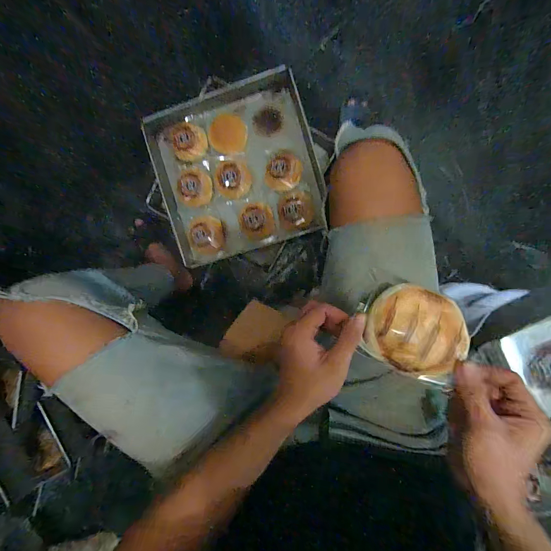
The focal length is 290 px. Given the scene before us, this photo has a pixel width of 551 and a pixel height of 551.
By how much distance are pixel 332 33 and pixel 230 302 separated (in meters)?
0.78

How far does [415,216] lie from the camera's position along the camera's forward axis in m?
0.37

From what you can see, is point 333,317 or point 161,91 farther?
point 161,91

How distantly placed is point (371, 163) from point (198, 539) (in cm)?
46.3

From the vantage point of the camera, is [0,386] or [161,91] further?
[161,91]

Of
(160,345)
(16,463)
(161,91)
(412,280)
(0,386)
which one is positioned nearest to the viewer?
(412,280)

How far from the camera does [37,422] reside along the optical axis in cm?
58.0

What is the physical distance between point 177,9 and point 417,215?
0.79 metres

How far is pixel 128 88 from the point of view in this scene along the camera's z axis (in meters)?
0.74

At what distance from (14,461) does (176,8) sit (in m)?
1.05

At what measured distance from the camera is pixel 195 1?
27.94 inches

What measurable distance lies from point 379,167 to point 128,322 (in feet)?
1.35

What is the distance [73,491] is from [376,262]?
0.89 metres

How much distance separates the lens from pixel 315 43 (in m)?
0.78

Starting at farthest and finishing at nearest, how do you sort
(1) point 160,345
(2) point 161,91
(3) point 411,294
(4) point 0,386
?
1. (2) point 161,91
2. (4) point 0,386
3. (1) point 160,345
4. (3) point 411,294

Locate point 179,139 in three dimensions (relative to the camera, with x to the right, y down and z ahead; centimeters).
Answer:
(-26.3, -37.3, 79.7)

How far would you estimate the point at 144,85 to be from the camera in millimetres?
751

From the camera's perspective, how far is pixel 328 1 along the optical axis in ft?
2.38

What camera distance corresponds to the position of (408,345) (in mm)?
310

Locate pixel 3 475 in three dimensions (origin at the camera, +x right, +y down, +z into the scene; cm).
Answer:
(-51.5, 37.8, 55.2)

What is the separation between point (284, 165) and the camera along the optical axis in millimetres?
771

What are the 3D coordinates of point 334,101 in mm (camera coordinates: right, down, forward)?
(171, -505, 843)

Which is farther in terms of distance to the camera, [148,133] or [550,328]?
[148,133]
